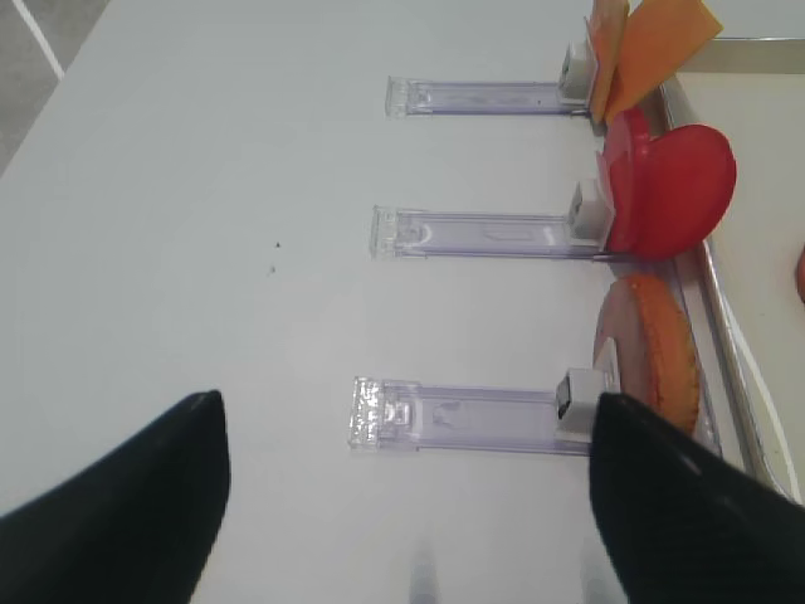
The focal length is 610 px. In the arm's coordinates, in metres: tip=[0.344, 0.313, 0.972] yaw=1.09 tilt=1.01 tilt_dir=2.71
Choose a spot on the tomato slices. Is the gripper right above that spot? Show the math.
Tomato slices: at (666, 188)
Spot straight below the gripper: (437, 598)
Offset right in the picture ≈ 0.140 m
Offset up in the picture ≈ 0.201 m
Picture right, in the arm's axes = (cos(yaw), sin(yaw)) = (cos(1.09), sin(1.09)) = (0.462, 0.887)
Picture up, in the arm's axes = (-sin(yaw), cos(yaw)) = (-0.887, 0.462)
Move = offset right × picture right + offset up × picture up = 0.140 × (0.462, 0.887) + 0.201 × (-0.887, 0.462) = (-0.114, 0.217) m
Target = tip + move = (0.344, 0.313) + (-0.114, 0.217) = (0.230, 0.530) m
Length of the move = √((-0.114)² + 0.217²) = 0.245 m
Lined up (within 0.02 m)? 0.245 ≥ 0.02, so no
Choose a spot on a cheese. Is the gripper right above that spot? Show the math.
Cheese: at (648, 43)
Spot straight below the gripper: (437, 598)
Offset right in the picture ≈ 0.153 m
Offset up in the picture ≈ 0.314 m
Picture right, in the arm's axes = (cos(yaw), sin(yaw)) = (cos(1.09), sin(1.09)) = (0.462, 0.887)
Picture up, in the arm's axes = (-sin(yaw), cos(yaw)) = (-0.887, 0.462)
Move = offset right × picture right + offset up × picture up = 0.153 × (0.462, 0.887) + 0.314 × (-0.887, 0.462) = (-0.208, 0.281) m
Target = tip + move = (0.344, 0.313) + (-0.208, 0.281) = (0.136, 0.594) m
Length of the move = √((-0.208)² + 0.281²) = 0.350 m
Lined up (within 0.02 m)? 0.350 ≥ 0.02, so no
